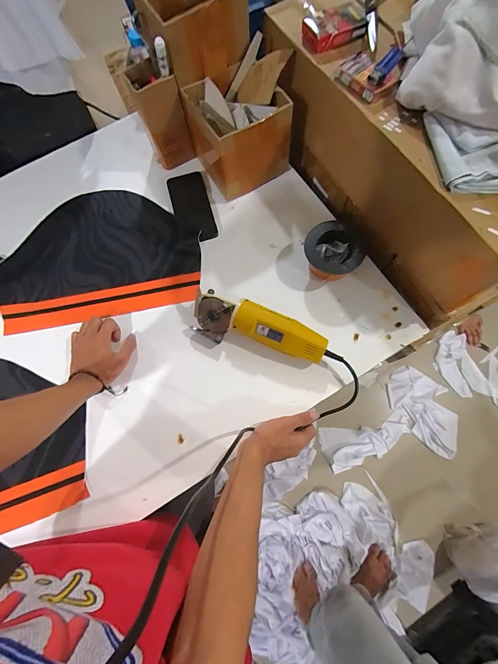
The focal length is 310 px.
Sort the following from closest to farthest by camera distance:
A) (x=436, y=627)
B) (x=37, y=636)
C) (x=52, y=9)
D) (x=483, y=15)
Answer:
(x=37, y=636), (x=483, y=15), (x=52, y=9), (x=436, y=627)

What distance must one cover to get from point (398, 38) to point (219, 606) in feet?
2.770

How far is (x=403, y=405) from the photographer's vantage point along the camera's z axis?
1.307 metres

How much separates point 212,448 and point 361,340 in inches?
12.95

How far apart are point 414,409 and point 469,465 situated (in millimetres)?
278

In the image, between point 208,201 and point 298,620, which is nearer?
point 208,201

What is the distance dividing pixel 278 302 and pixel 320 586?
3.473 ft

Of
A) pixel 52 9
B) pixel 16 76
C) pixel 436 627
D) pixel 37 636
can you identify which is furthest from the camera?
pixel 436 627

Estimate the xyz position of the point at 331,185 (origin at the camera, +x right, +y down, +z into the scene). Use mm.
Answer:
(181, -321, 690)

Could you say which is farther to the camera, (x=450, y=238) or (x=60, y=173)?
(x=60, y=173)

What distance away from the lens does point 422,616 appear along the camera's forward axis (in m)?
1.080

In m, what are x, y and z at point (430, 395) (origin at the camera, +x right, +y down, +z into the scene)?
(0.752, 0.265, 1.303)

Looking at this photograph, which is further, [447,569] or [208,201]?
[447,569]

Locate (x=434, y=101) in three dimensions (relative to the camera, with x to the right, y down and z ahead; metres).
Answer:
(0.269, -0.335, 0.455)

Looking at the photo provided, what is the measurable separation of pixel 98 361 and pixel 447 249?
1.968 ft

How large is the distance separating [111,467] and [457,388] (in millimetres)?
1347

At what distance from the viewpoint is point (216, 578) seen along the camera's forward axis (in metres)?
0.340

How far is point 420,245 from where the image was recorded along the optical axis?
0.539m

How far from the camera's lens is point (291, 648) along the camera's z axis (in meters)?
1.069

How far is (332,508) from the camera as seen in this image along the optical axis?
1185 millimetres

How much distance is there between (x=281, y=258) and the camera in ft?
2.070

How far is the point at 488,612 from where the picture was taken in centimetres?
98.4

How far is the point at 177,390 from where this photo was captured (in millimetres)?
575
